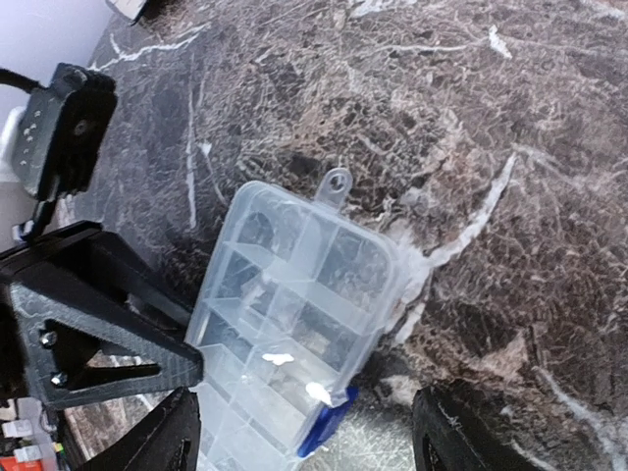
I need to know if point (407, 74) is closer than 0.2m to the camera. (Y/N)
Y.
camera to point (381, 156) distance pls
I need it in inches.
4in.
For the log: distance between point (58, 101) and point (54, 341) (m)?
0.09m.
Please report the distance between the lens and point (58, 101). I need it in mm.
90mm.
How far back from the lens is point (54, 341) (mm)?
107mm.
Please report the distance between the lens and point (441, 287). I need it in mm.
98mm.
